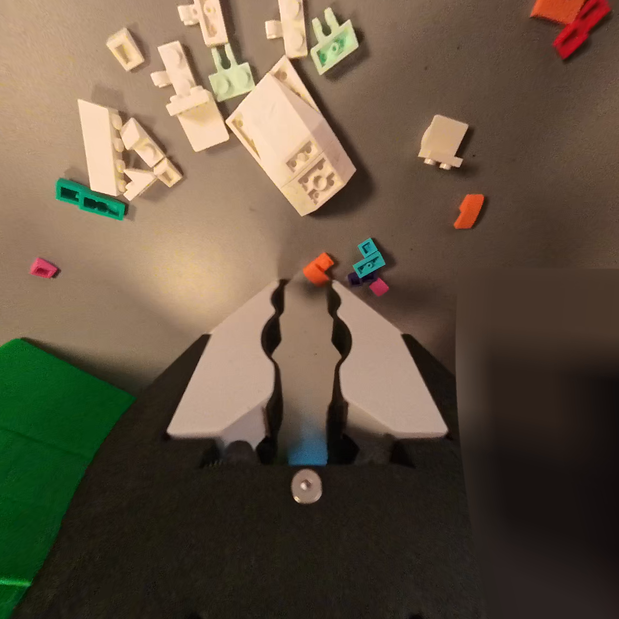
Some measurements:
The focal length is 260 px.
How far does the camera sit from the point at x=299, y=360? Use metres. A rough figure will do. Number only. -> 0.19
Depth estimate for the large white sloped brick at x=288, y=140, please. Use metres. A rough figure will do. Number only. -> 0.10
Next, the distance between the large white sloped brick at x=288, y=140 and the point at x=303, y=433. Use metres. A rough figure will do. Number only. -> 0.23
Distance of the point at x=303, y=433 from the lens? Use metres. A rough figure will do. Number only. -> 0.25
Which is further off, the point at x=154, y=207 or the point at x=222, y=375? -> point at x=154, y=207
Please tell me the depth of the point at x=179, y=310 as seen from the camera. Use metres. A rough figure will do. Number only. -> 0.16
